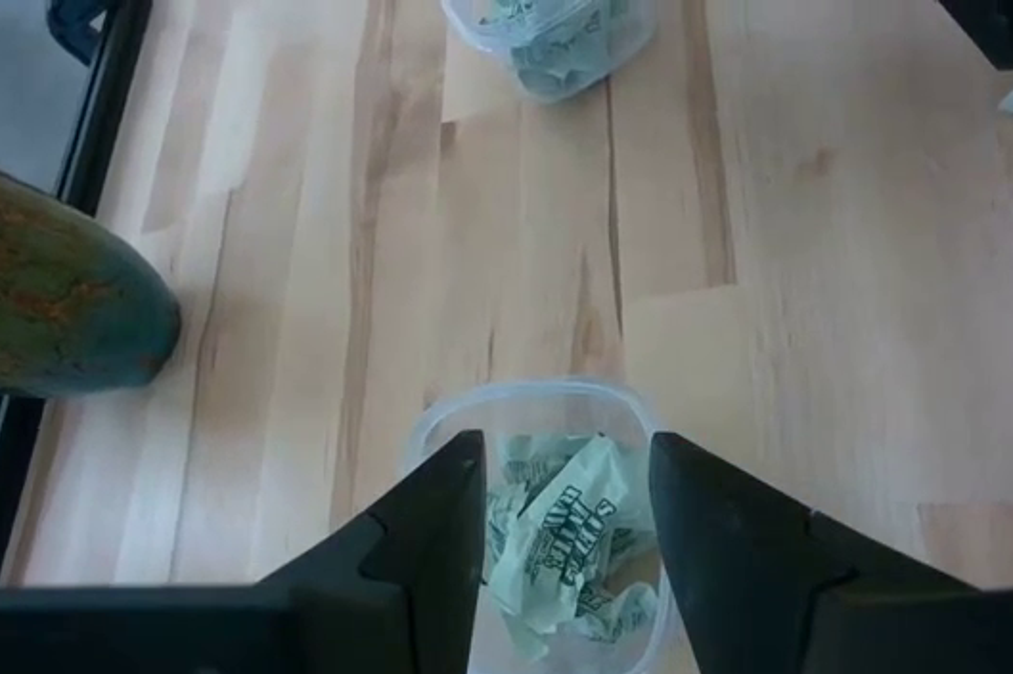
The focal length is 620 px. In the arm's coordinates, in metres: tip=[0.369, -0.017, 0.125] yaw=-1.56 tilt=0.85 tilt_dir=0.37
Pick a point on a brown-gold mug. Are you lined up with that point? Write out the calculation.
Brown-gold mug: pixel (10, 270)
Going straight down, the gripper lands at: (673, 543)
Error right in the image ≈ -0.241 m
Error up in the image ≈ 0.107 m
Image right, in the arm's axes = (cos(yaw), sin(yaw)) = (cos(-1.56), sin(-1.56)) = (0.011, -1.000)
Image up, in the arm's axes = (-sin(yaw), cos(yaw)) = (1.000, 0.011)
Move = error right × image right + error up × image up = -0.241 × (0.011, -1.000) + 0.107 × (1.000, 0.011) = (0.104, 0.242) m
Goal = tip + move = (0.369, -0.017) + (0.104, 0.242) = (0.473, 0.225) m
Distance to move = √(0.104² + 0.242²) = 0.263 m
Lined up (within 0.02 m)? 0.263 ≥ 0.02, so no
